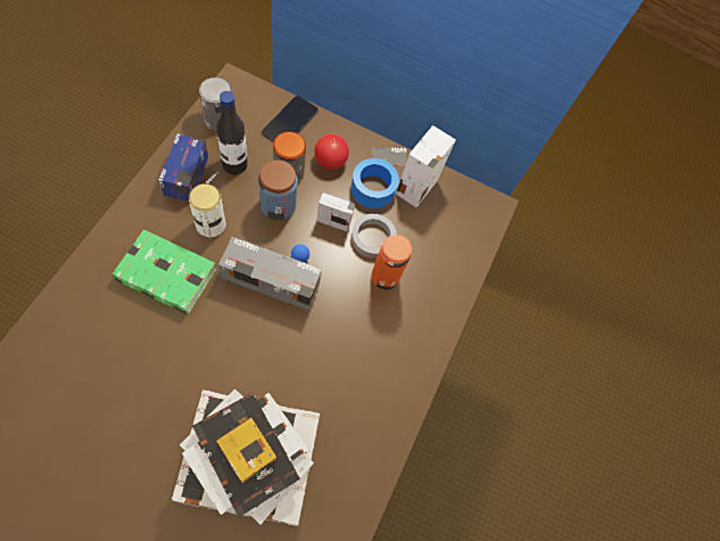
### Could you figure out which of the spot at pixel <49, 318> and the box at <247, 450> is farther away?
spot at pixel <49, 318>

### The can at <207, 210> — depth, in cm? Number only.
116.9

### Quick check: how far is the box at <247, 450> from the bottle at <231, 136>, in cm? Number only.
66.1

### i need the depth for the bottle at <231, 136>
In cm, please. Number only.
122.6

